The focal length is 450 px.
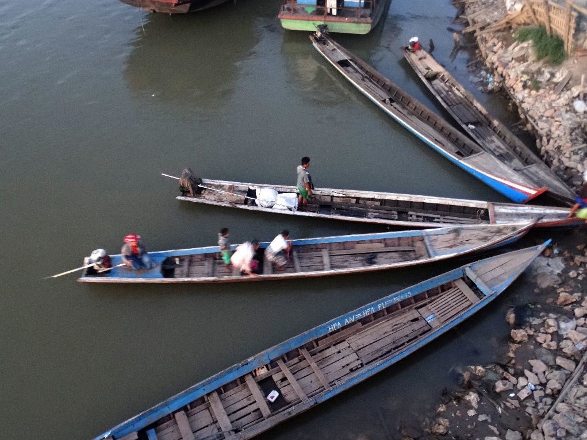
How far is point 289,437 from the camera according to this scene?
30.4 feet

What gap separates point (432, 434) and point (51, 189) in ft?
43.6

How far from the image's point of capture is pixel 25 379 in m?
10.3

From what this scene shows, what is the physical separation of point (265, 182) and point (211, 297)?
4601 mm

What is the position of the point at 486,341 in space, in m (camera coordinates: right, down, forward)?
(4.50, 2.84, 10.41)

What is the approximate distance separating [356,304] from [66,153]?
11.5 meters

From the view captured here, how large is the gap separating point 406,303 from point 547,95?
9.59 meters

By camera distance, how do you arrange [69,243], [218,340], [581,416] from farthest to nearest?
[69,243], [218,340], [581,416]

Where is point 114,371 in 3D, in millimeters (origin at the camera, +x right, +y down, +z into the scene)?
(-4172, 3541, 10402)

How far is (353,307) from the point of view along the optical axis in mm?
11358

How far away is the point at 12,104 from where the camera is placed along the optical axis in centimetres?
1816

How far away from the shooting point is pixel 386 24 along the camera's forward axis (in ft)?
71.5

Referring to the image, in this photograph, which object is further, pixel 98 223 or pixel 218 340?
pixel 98 223

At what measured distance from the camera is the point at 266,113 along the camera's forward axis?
56.8 ft

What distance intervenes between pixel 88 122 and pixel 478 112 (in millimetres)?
14216

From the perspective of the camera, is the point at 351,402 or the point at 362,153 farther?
the point at 362,153

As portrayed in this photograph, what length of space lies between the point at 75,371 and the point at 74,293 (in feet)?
7.51

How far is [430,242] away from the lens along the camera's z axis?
1161 cm

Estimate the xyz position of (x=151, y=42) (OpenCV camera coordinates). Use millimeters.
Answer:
(-6585, -8216, 21170)

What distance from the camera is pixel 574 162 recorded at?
13104mm

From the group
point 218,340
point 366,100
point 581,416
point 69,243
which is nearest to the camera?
point 581,416

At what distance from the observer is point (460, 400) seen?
30.7ft

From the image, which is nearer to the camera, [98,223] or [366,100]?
[98,223]
